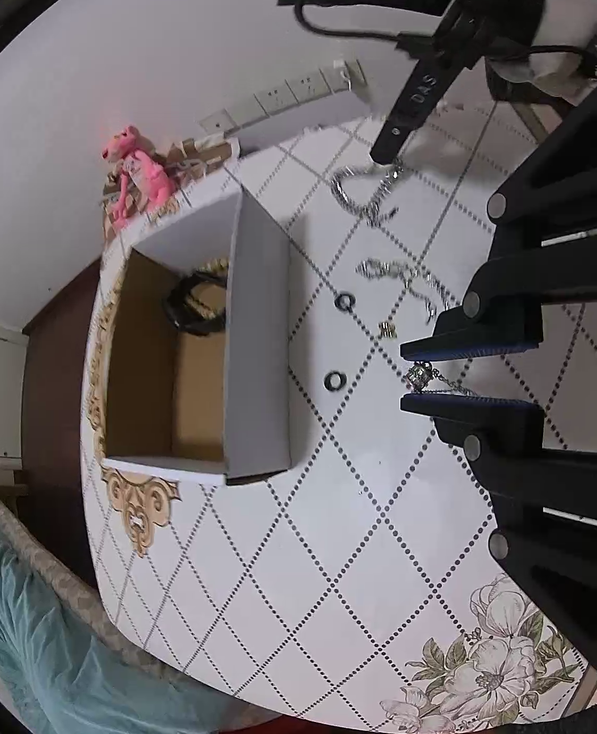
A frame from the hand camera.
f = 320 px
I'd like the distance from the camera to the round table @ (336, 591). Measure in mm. 172 mm.
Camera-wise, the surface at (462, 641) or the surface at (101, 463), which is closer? The surface at (462, 641).
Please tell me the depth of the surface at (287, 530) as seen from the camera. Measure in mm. 196 mm.
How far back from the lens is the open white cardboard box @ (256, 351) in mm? 183 mm.
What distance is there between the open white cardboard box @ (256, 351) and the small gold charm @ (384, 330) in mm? 80 mm.
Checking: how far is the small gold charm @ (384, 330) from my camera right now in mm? 196 mm.
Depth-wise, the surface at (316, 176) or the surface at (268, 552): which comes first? The surface at (268, 552).
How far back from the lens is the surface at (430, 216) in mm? 197 mm.
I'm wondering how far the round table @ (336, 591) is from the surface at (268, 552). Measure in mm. 56 mm.
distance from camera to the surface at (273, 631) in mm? 183 mm.
